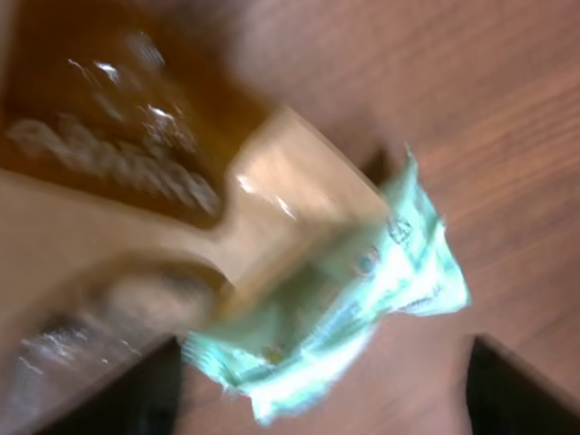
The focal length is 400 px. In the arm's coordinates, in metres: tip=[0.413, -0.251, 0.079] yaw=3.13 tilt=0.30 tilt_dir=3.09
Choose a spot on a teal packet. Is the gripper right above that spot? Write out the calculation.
Teal packet: at (343, 301)
Where the gripper would land: (259, 210)
Error right in the image ≈ 0.018 m
Error up in the image ≈ -0.009 m
Image right, in the arm's axes = (cos(yaw), sin(yaw)) = (cos(3.13), sin(3.13)) = (-1.000, 0.012)
Image up, in the arm's axes = (-sin(yaw), cos(yaw)) = (-0.012, -1.000)
Move = error right * image right + error up * image up = 0.018 * (-1.000, 0.012) + (-0.009) * (-0.012, -1.000) = (-0.018, 0.009) m
Goal = tip + move = (0.413, -0.251) + (-0.018, 0.009) = (0.395, -0.242) m
Distance to move = sqrt((-0.018)^2 + 0.009^2) = 0.02012 m
Lined up (within 0.02 m)? 0.02012 >= 0.02, so no
